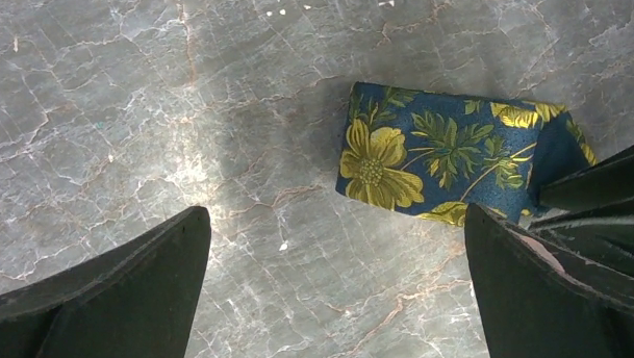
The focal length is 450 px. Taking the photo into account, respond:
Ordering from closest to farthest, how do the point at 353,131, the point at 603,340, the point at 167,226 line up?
the point at 603,340 < the point at 167,226 < the point at 353,131

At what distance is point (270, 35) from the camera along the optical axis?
243 millimetres

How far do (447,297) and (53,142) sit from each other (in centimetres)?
24.5

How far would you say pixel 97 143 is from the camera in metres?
0.246

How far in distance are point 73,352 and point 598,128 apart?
29.8 centimetres

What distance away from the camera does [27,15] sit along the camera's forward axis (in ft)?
0.755

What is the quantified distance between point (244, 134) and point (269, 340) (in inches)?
4.96

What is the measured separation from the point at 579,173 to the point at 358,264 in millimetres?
138

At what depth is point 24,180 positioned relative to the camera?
0.246 m

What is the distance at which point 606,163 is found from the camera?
23.4cm

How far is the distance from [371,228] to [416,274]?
0.043 meters

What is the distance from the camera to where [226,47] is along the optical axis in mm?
242

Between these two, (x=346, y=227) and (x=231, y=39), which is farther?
(x=346, y=227)

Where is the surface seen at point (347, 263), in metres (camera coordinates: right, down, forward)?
(0.019, 0.051, 0.274)

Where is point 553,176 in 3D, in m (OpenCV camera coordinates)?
(0.138, -0.001, 0.255)

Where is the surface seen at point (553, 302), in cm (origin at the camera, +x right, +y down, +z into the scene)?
(4.5, 2.4, 8.5)

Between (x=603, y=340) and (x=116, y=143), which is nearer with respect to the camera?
(x=603, y=340)

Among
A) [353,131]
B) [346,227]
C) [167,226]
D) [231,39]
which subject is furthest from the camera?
[346,227]

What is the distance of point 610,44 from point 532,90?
0.058 metres

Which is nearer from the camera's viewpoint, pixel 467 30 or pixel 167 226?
pixel 167 226

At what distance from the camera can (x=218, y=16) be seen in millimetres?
239

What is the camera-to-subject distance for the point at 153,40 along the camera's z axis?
9.37 inches

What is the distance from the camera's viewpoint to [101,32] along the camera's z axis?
23.5 centimetres
